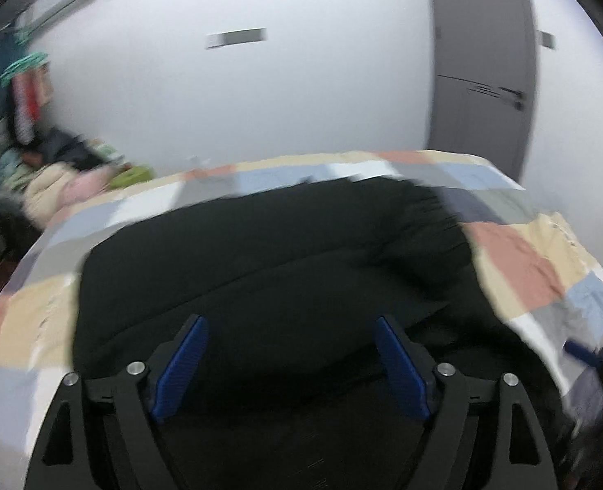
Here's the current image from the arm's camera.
Is pixel (x=208, y=181) farther from the camera than pixel (x=74, y=250), or is it the other way around? Looking at pixel (x=208, y=181) and pixel (x=74, y=250), the one further back is pixel (x=208, y=181).
Which is the more faraway one, pixel (x=379, y=155) or pixel (x=197, y=146)? Between pixel (x=379, y=155) and pixel (x=197, y=146), the greater distance from the camera belongs to pixel (x=197, y=146).
How far apart are pixel (x=74, y=250) and pixel (x=208, y=181) in real space, point to point? In the real scene, pixel (x=74, y=250) and pixel (x=208, y=181) are separated by 404 millimeters, point to point.
Determine whether pixel (x=138, y=433) or pixel (x=306, y=77) is closer to the camera. In this photo, of pixel (x=138, y=433) and pixel (x=306, y=77), the one closer to the camera is pixel (x=138, y=433).
the depth at pixel (x=149, y=139)? Measured from the camera, pixel (x=149, y=139) is 1291 millimeters away.
